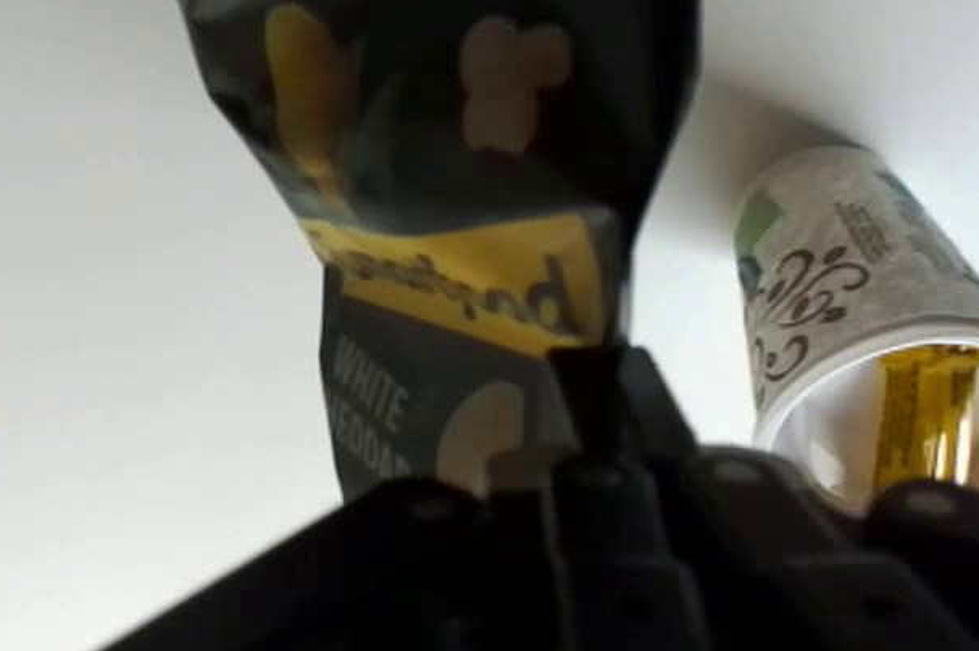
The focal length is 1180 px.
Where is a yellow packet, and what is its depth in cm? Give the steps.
Position in the image: (929, 416)
Edges: (880, 417), (972, 423)
Apparent span = √((972 - 880)² + (423 - 417)²) = 92 px
True span ≈ 2.4 cm
Distance = focal length × true span / apparent span = 1180 × 2.4 / 92 = 30.8 cm
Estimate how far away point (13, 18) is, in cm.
39.2
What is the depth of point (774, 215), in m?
0.388
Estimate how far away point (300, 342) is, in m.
0.475
